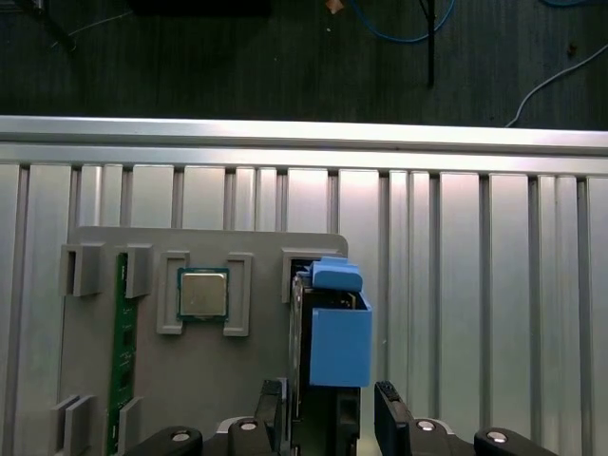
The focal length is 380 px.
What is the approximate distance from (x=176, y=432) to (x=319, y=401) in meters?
0.050

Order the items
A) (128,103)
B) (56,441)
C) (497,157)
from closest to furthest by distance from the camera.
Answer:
(56,441)
(497,157)
(128,103)

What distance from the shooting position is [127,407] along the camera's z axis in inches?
10.00

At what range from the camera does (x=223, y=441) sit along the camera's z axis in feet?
0.338

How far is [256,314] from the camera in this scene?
27.4 cm

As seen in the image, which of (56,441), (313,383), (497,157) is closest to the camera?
(313,383)

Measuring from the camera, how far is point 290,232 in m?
0.286

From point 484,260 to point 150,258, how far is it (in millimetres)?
254

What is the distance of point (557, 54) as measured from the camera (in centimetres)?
115.6

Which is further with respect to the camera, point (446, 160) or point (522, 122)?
point (522, 122)

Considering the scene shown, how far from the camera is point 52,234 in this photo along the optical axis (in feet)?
0.922

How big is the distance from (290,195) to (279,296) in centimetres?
7.7

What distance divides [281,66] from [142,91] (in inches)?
16.72

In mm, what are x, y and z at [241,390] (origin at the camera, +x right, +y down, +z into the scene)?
(-45, 115, 272)

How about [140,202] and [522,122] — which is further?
[522,122]

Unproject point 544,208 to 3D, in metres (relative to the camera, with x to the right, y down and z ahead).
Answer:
(0.190, -0.019, 0.294)

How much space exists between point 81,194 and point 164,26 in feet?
3.482

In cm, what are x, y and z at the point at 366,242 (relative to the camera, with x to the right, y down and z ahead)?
(4.7, 0.8, 28.8)

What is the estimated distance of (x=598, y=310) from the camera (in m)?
0.291

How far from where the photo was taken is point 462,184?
0.962ft

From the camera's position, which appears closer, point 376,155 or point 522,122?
point 376,155

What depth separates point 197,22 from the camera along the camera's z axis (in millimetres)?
1128

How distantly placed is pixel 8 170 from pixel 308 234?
9.22 inches
